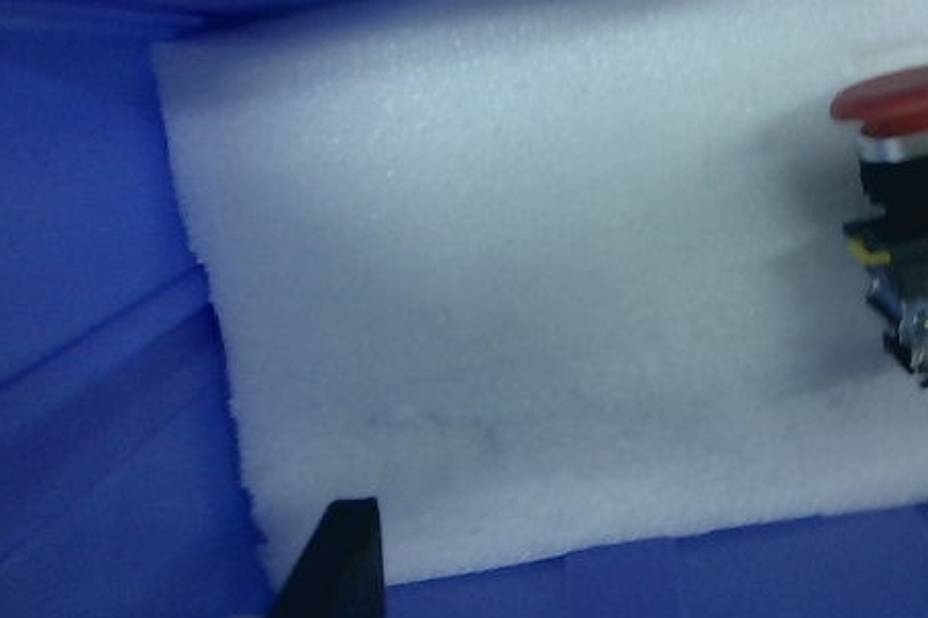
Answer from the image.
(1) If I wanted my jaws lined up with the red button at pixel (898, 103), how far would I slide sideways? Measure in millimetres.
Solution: Right 64 mm
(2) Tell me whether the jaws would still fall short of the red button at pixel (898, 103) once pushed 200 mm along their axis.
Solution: No
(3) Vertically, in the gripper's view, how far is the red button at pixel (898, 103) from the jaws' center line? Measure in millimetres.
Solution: Up 67 mm
